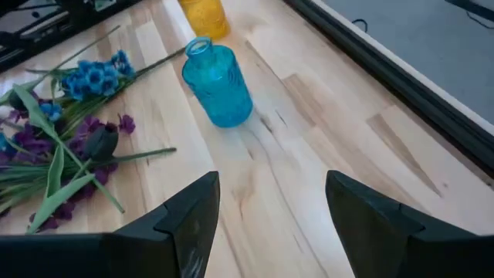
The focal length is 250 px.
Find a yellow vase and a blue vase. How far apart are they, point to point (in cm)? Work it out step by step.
Yellow vase: pixel (204, 12), depth ~ 40.1 cm
Blue vase: pixel (211, 74), depth ~ 27.0 cm
Difference across the image ~ 13.9 cm
Depth difference = 40.1 - 27.0 = 13.1 cm
Straight-line distance = sqrt(difference across the image**2 + depth difference**2) = sqrt(13.9**2 + 13.1**2) = 19.1 cm
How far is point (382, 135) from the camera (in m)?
0.278
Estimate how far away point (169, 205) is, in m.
0.071
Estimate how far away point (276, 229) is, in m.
0.253
